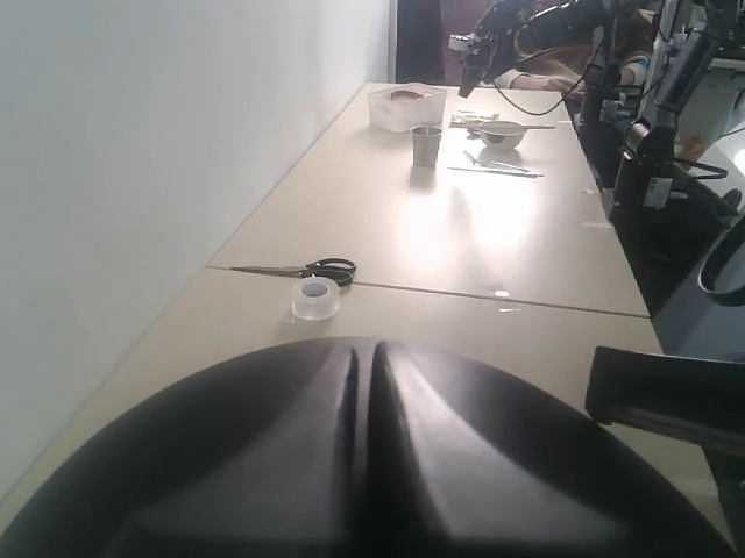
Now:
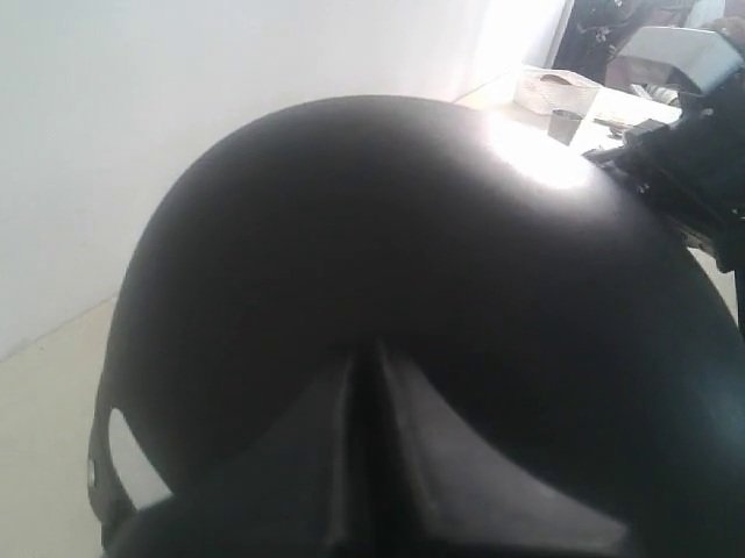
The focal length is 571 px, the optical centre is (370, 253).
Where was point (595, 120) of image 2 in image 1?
[452, 124]
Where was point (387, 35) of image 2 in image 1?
[226, 106]
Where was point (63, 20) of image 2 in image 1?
out of view
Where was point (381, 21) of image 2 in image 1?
[215, 95]
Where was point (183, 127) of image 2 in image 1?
[16, 294]
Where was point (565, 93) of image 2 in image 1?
[417, 106]
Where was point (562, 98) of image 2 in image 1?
[416, 111]
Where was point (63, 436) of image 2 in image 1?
out of view
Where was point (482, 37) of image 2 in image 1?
[322, 73]
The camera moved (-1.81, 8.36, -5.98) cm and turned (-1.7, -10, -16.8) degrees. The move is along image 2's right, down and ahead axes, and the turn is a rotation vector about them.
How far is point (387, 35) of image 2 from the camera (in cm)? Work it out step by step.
In image 1: (226, 106)
Lens distortion: small
With the camera's turn undone = (226, 106) rotated by (1.7, 10, 16.8) degrees = (376, 71)
Disparity in y = 71 - 35 = 36 px
Pixels from centre = 71 - 253 = -182 px
Depth = (focal length · move down - pixels from centre · move ahead) / disparity = (571 · 8.36 - (-182) · (-5.98)) / 36 = (4773.56 - 1088.36) / 36 = 3685.2 / 36 = 102.4 cm
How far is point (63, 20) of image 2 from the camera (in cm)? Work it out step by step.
In image 1: out of view, so can't triangulate
Estimated depth ≈ 48.8 cm
